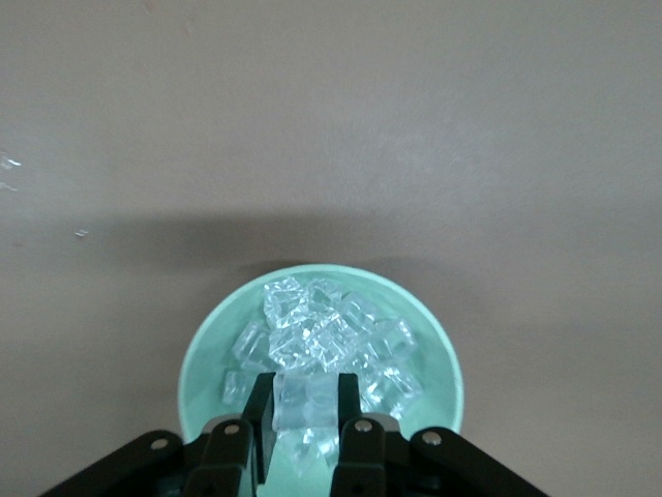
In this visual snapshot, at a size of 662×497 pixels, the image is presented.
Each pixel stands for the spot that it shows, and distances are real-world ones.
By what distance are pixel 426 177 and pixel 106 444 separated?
253mm

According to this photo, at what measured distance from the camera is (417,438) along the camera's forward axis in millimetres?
110

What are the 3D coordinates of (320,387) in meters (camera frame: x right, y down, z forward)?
(-0.005, 0.052, 0.150)

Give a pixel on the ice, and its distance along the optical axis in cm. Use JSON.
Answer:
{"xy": [326, 342], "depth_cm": 21.1}

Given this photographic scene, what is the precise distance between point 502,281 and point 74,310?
253mm

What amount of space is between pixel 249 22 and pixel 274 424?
20.2 cm

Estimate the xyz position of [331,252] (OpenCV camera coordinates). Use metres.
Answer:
(-0.001, 0.001, 0.232)

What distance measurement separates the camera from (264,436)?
130mm

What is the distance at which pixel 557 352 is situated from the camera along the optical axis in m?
0.24

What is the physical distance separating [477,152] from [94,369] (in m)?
0.26

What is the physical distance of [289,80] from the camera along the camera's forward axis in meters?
0.22

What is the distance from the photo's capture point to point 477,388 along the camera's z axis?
0.796 feet

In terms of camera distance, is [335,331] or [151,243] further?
[151,243]

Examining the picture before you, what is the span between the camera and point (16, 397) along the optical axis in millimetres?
241

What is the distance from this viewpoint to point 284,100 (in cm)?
22.2

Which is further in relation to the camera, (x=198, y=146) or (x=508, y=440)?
(x=508, y=440)

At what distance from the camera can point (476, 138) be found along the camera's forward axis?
0.738 feet
